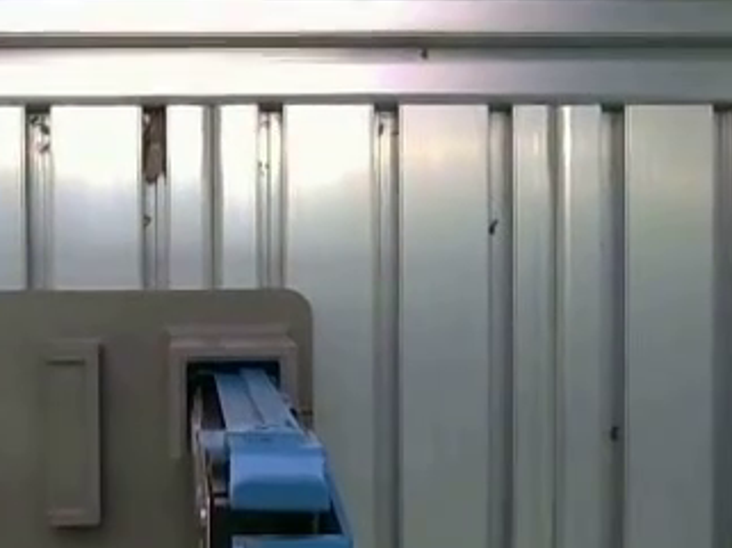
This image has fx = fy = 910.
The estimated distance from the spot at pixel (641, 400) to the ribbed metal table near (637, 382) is 0.7 cm.
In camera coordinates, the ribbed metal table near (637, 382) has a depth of 33.5 cm.
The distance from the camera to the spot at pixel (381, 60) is 31.6 cm.
